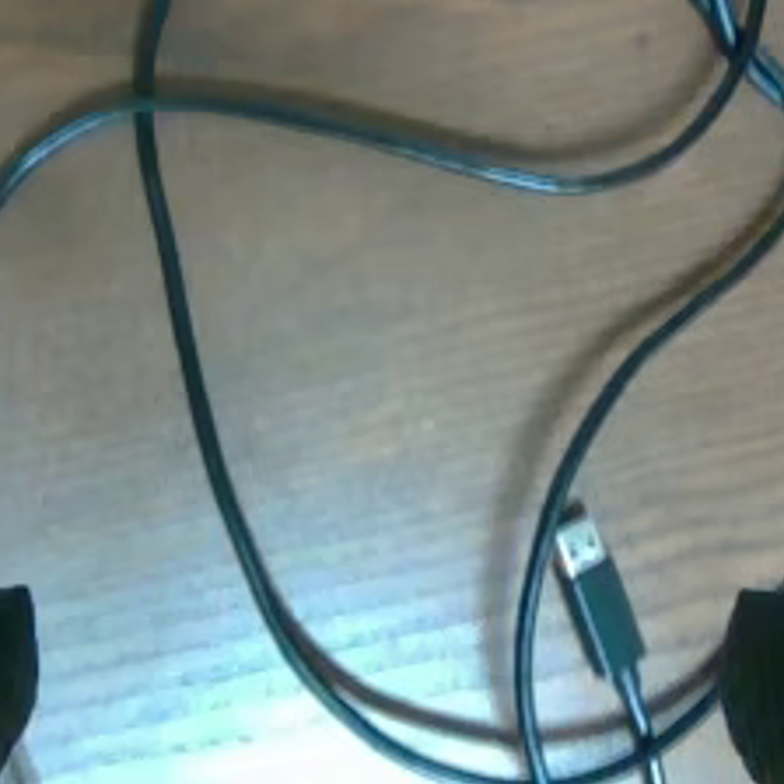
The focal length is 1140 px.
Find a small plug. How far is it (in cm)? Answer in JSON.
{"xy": [600, 603], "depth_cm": 29.1}
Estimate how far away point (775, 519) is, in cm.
30.7
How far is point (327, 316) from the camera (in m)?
0.290
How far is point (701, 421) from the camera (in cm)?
30.6
